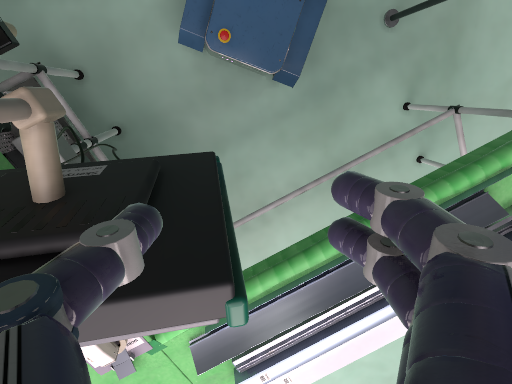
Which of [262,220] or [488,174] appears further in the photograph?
[262,220]

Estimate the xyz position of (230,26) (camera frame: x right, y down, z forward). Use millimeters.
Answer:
(-96, -620, 1045)

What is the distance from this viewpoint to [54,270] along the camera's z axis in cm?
8.1

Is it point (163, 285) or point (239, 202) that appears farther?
point (239, 202)

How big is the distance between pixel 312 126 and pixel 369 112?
0.330 meters

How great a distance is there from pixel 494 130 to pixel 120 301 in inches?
87.24

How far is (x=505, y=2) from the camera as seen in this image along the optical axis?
4.772 feet

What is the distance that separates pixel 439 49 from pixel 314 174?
92.2 centimetres

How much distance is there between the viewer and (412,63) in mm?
1479

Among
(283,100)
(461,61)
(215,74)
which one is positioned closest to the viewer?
(215,74)

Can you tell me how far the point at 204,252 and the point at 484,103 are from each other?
205.6cm

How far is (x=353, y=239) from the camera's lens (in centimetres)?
11.8

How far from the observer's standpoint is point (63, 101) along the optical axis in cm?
97.2

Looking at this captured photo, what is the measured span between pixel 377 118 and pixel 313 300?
1188 millimetres

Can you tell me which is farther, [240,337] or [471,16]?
[471,16]

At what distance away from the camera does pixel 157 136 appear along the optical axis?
1.384 meters

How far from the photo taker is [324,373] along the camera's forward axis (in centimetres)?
86.9

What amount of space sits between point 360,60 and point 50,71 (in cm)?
136.1

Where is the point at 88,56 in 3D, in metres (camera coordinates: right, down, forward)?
(-0.736, -0.595, 1.225)

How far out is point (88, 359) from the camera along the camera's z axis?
71.2 centimetres

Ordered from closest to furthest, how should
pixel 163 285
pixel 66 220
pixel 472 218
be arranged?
pixel 163 285 → pixel 66 220 → pixel 472 218

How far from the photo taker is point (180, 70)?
1304mm

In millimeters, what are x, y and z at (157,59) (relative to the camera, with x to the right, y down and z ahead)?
(-450, -605, 1273)
